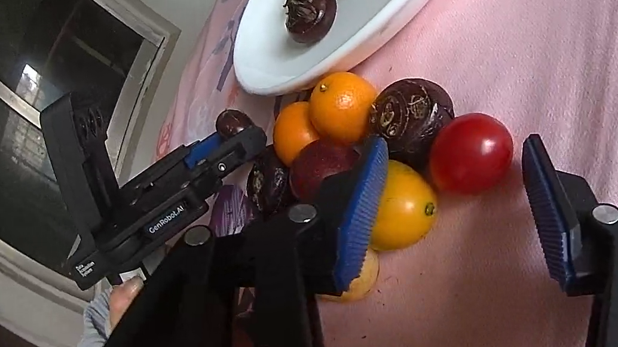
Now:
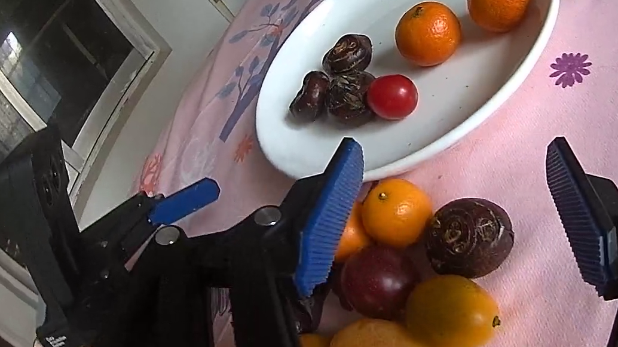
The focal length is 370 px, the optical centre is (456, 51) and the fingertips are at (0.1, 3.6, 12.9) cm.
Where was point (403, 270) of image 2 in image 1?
[342, 160]
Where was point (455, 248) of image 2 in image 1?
[389, 131]
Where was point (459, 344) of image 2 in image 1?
[399, 237]
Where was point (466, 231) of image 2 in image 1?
[398, 111]
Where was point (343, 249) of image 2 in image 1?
[294, 149]
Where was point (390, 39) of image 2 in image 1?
out of view
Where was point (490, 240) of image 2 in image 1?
[423, 118]
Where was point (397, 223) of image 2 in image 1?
[338, 114]
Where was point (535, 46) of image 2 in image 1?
out of view
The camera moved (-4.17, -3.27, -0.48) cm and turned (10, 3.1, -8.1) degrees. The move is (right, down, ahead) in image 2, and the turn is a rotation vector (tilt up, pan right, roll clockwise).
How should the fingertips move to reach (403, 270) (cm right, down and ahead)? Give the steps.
Match in image 1: (342, 160)
Lens distortion: noticeable, but triangulation still works here
With the camera's turn undone = (342, 160) rotated by (-10, -3.1, 8.1) degrees = (291, 217)
Disparity in x = 291 - 403 = -112 px
Pixels from centre = 291 - 456 = -165 px
Depth = (focal length * move right - pixels from centre * move ahead) / disparity = (370 * (-4.17) - (-165) * (-0.48)) / (-112) = (-1542.9 - 79.2) / (-112) = -1622.1 / (-112) = 14.5 cm
Right of the camera ≈ -2.4 cm
Down from the camera ≈ 9.9 cm
Offset = (right, down, depth) - fingertips = (-2.4, 9.9, 14.5) - (0.1, 3.6, 12.9) = (-2.5, 6.3, 1.6) cm
Would closing now pinch that exact spot? no
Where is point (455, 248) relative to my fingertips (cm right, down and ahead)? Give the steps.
Match in image 1: (389, 131)
Lens distortion: noticeable, but triangulation still works here
With the camera's turn undone = (389, 131) rotated by (-10, -3.1, 8.1) degrees = (348, 191)
Disparity in x = 348 - 455 = -107 px
Pixels from centre = 348 - 456 = -108 px
Depth = (focal length * move right - pixels from centre * move ahead) / disparity = (370 * (-4.17) - (-108) * (-0.48)) / (-107) = (-1542.9 - 51.84) / (-107) = -1594.74 / (-107) = 14.9 cm
Right of the camera ≈ 0.0 cm
Down from the camera ≈ 8.8 cm
Offset = (right, down, depth) - fingertips = (0.0, 8.8, 14.9) - (0.1, 3.6, 12.9) = (-0.1, 5.2, 2.0) cm
Would closing now pinch that exact spot? no
